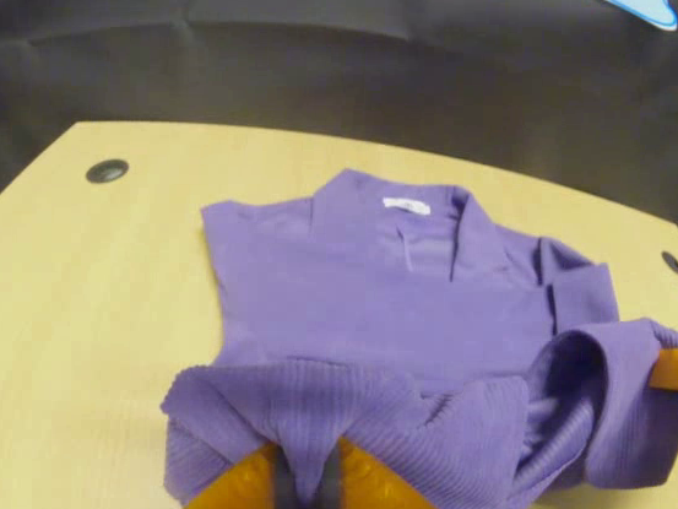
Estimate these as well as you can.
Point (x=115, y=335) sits 27.8 cm from the camera.
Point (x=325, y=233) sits 39.1 cm from the camera.
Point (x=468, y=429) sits 14.4 cm from the camera.
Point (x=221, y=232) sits 36.8 cm from the camera.
